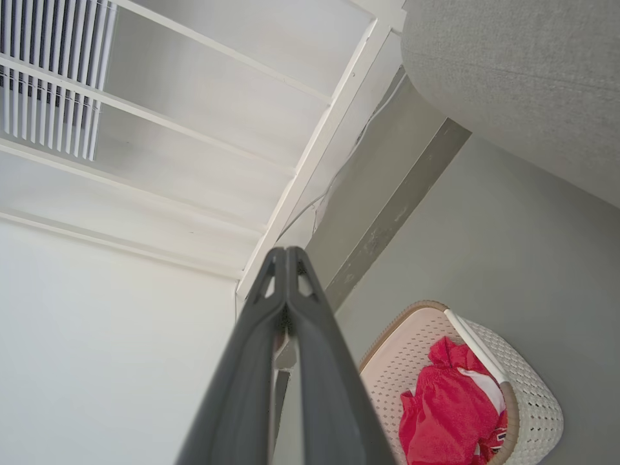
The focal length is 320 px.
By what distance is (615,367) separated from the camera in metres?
0.374

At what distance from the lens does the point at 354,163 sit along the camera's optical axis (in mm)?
942

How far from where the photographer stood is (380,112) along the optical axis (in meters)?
0.889

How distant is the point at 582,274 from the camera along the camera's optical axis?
1.419 feet

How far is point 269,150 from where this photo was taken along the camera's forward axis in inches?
39.81

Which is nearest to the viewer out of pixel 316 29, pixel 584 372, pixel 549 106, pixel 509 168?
pixel 549 106

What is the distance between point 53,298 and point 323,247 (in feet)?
2.514

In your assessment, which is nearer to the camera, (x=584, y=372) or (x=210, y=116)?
(x=584, y=372)

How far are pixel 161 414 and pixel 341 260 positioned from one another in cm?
67.8

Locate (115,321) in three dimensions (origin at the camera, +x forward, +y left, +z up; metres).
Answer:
(0.840, 0.549, -0.253)

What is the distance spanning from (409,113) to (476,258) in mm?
375

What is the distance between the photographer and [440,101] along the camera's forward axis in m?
0.381

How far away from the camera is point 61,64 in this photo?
61.0 centimetres

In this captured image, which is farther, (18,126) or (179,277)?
(179,277)

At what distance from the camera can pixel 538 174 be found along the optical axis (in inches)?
20.63

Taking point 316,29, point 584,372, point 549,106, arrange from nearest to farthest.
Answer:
1. point 549,106
2. point 584,372
3. point 316,29

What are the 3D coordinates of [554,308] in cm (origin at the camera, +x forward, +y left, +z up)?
(44.9, -32.5, -10.1)

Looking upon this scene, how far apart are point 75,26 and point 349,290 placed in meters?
0.871

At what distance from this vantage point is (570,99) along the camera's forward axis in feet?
0.661

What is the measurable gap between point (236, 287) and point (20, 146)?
67.6 cm

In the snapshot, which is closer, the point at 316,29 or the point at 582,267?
the point at 582,267

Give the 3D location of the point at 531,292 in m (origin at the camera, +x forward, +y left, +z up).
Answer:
(0.481, -0.316, -0.086)

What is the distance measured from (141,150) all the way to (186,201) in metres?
0.283
